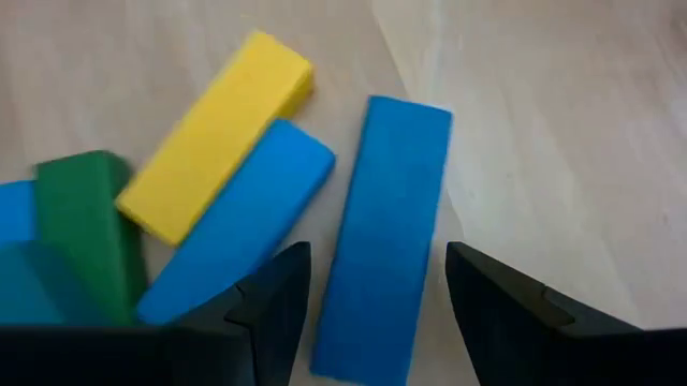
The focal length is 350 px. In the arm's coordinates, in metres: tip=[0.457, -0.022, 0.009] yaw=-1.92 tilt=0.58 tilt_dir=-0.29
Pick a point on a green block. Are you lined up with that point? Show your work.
Green block: at (87, 229)
Going straight down, the gripper lands at: (379, 253)
Error right in the image ~ -0.090 m
Error up in the image ~ 0.007 m
Image right, in the arm's axes = (cos(yaw), sin(yaw)) = (cos(-1.92), sin(-1.92)) = (-0.342, -0.940)
Image up, in the arm's axes = (-sin(yaw), cos(yaw)) = (0.940, -0.342)
Move = error right * image right + error up * image up = -0.090 * (-0.342, -0.940) + 0.007 * (0.940, -0.342) = (0.037, 0.082) m
New position = tip + move = (0.457, -0.022) + (0.037, 0.082) = (0.494, 0.060) m
Length of the move = sqrt(0.037**2 + 0.082**2) = 0.090 m
Lined up (within 0.02 m)? 0.090 >= 0.02, so no
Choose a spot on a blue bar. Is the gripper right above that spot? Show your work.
Blue bar: at (386, 216)
Going straight down, the gripper lands at: (379, 253)
Error right in the image ~ 0.002 m
Error up in the image ~ 0.011 m
Image right, in the arm's axes = (cos(yaw), sin(yaw)) = (cos(-1.92), sin(-1.92)) = (-0.342, -0.940)
Image up, in the arm's axes = (-sin(yaw), cos(yaw)) = (0.940, -0.342)
Move = error right * image right + error up * image up = 0.002 * (-0.342, -0.940) + 0.011 * (0.940, -0.342) = (0.010, -0.006) m
New position = tip + move = (0.457, -0.022) + (0.010, -0.006) = (0.467, -0.028) m
Length of the move = sqrt(0.010**2 + (-0.006)**2) = 0.012 m
Lined up (within 0.02 m)? 0.012 < 0.02, so yes
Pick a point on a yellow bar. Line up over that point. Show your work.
Yellow bar: at (216, 133)
Going straight down, the gripper lands at: (379, 253)
Error right in the image ~ -0.052 m
Error up in the image ~ 0.038 m
Image right, in the arm's axes = (cos(yaw), sin(yaw)) = (cos(-1.92), sin(-1.92)) = (-0.342, -0.940)
Image up, in the arm's axes = (-sin(yaw), cos(yaw)) = (0.940, -0.342)
Move = error right * image right + error up * image up = -0.052 * (-0.342, -0.940) + 0.038 * (0.940, -0.342) = (0.054, 0.036) m
New position = tip + move = (0.457, -0.022) + (0.054, 0.036) = (0.511, 0.014) m
Length of the move = sqrt(0.054**2 + 0.036**2) = 0.065 m
Already lined up (within 0.02 m)? 0.065 >= 0.02, so no
